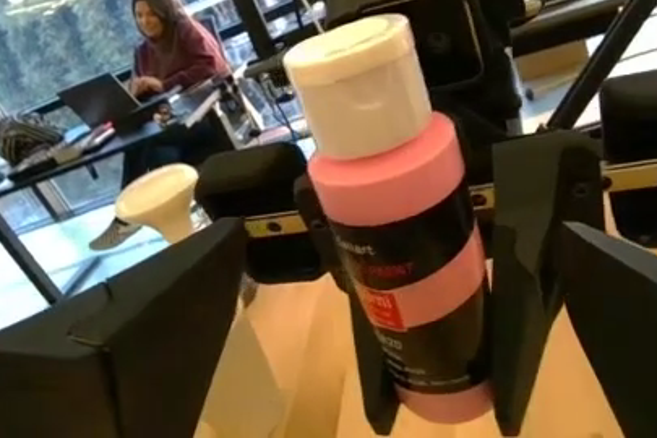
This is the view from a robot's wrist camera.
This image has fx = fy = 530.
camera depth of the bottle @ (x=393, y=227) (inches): 4.4
